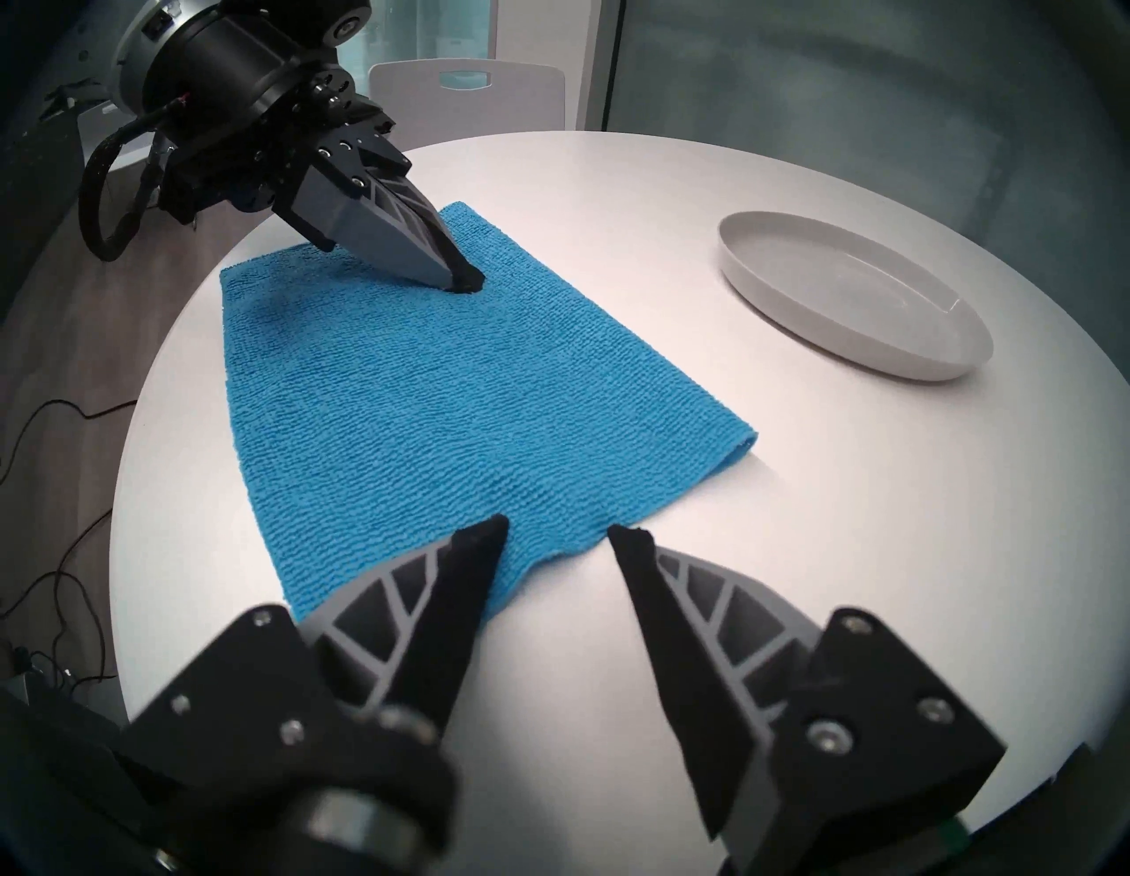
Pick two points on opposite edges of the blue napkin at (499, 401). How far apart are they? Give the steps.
Actual span ≈ 15.4 cm
Opposite edges: (242, 471), (662, 358)
Span in the image = √((662 - 242)² + (471 - 358)²) = 435 px
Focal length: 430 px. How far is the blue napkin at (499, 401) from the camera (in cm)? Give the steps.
Distance from the camera = focal length · actual span / span in the image = 430 · 15.4 / 435 = 15.2 cm
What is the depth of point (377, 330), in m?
0.178
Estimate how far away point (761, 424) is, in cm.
16.7
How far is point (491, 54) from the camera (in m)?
1.227
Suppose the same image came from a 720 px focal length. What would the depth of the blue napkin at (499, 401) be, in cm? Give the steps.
Distance from the camera = focal length · actual span / span in the image = 720 · 15.4 / 435 = 25.5 cm
